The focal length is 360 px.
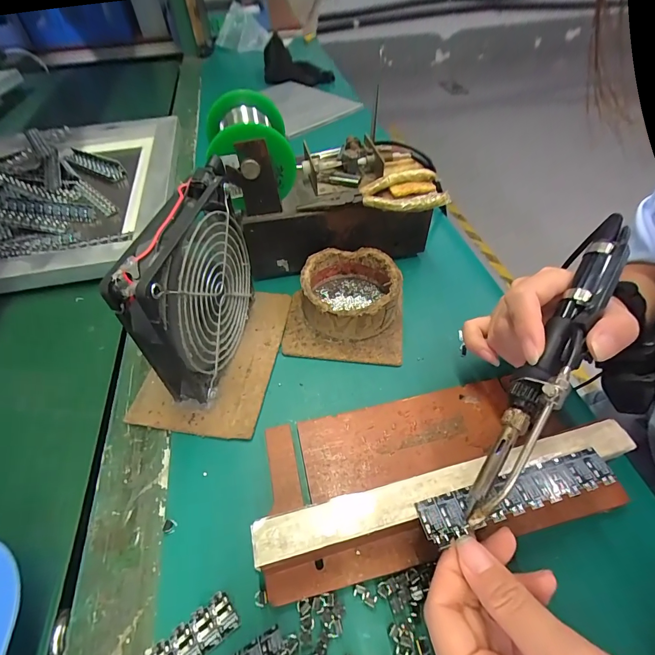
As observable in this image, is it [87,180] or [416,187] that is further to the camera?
[87,180]

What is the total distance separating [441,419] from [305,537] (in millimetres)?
125

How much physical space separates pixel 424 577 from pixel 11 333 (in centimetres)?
39.9

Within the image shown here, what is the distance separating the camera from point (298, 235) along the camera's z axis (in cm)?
33.1

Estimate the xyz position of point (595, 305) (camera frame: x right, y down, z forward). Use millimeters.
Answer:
(152, -12, 206)

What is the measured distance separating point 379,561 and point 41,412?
0.274 metres

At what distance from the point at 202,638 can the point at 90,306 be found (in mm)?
303

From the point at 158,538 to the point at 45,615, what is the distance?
0.071 meters

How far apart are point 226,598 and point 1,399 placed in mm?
245

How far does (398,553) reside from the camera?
204 mm

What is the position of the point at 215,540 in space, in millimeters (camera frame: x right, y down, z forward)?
(-67, 128, 218)

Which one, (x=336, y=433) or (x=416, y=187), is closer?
(x=336, y=433)

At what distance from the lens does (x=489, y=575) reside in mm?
162

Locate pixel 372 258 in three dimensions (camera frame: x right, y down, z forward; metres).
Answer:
(0.041, -0.063, 0.334)

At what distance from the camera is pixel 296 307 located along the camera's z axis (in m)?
0.336

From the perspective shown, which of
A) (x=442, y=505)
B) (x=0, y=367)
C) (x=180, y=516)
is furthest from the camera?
(x=0, y=367)

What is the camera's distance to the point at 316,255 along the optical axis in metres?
0.322

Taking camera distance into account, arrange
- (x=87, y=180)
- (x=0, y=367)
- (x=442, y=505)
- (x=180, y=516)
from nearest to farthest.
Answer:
1. (x=442, y=505)
2. (x=180, y=516)
3. (x=0, y=367)
4. (x=87, y=180)

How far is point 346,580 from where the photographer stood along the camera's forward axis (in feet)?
0.644

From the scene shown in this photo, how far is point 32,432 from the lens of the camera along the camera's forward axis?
0.900 feet

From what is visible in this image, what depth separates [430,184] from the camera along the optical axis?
33.3 cm

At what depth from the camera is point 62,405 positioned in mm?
291
